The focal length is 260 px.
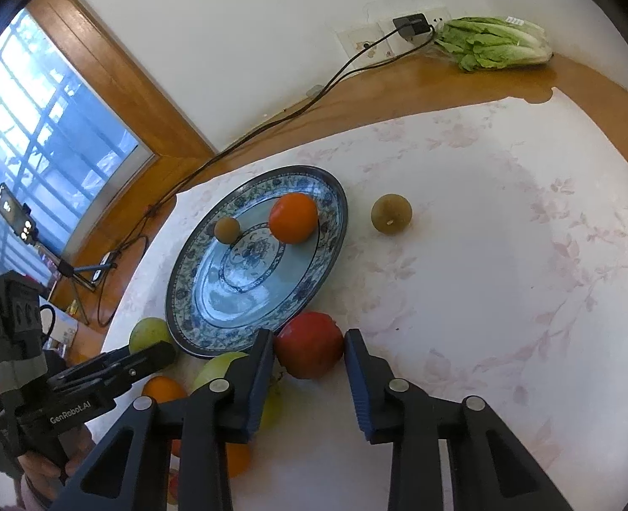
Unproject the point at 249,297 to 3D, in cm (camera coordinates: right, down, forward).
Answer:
(-4.5, 2.9, 17.6)

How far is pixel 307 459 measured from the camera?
9.9 cm

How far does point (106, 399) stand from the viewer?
96 millimetres

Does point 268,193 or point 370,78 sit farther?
point 370,78

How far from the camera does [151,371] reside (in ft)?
0.471

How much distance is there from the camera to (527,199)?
11.7 centimetres

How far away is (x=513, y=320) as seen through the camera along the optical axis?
92mm

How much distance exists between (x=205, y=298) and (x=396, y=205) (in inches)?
6.35

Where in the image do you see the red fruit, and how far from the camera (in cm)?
[309, 344], 10.6 cm

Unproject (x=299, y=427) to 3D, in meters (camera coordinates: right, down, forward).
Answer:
(-0.007, 0.087, 0.112)

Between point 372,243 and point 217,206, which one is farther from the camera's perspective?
point 217,206

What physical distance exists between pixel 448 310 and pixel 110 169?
37.66 inches

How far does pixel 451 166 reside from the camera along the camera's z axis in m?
0.164

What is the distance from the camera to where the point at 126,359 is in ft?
0.438

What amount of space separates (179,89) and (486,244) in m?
0.525

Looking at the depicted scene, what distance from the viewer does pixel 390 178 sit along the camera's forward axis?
0.186m

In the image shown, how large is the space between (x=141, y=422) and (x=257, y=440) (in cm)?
9.0

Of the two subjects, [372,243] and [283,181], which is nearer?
[372,243]
